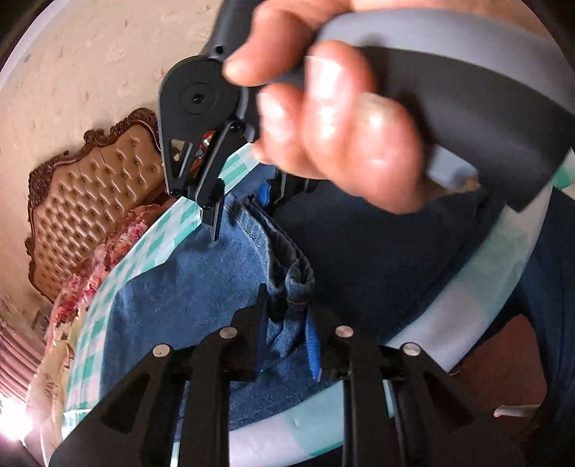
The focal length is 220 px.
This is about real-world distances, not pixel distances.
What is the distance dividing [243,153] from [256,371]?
486 millimetres

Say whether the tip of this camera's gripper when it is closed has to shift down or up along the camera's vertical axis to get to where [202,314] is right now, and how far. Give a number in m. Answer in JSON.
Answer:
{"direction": "down", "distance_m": 0.032}

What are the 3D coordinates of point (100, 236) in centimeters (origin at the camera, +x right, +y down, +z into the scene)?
(-147.8, 0.8, 128.3)

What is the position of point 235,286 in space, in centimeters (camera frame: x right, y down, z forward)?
(-4.1, 4.0, 17.0)

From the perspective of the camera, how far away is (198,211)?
0.38m

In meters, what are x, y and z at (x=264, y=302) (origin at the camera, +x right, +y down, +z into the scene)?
(-0.011, 0.032, 0.103)

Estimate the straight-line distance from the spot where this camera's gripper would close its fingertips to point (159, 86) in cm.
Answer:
165.1

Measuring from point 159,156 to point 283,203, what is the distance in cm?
144.5

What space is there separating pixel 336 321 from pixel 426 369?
0.143 ft

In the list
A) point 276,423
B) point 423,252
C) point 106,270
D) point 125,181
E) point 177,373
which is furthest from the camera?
point 125,181

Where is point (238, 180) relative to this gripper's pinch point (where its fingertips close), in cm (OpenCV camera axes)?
(-8.4, -13.0, 23.6)

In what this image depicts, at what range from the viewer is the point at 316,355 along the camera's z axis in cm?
7.0

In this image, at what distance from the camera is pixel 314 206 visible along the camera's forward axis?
188 mm

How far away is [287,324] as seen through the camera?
0.11 m

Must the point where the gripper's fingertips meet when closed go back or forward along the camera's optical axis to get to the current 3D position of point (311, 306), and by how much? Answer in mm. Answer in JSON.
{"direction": "back", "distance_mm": 33}

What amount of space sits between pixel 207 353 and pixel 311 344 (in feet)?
0.13

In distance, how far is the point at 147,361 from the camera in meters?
0.06

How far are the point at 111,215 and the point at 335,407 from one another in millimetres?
1797

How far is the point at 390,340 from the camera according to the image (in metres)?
0.10

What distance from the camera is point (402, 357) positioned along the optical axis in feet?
0.20

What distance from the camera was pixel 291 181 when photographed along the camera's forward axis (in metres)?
0.18

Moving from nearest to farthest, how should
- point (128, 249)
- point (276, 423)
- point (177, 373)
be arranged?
point (177, 373) < point (276, 423) < point (128, 249)

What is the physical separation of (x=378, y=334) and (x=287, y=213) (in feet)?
0.41

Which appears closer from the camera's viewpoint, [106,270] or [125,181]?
[106,270]

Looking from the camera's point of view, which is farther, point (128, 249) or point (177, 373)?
point (128, 249)

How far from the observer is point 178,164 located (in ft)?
0.41

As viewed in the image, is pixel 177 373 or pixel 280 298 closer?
pixel 177 373
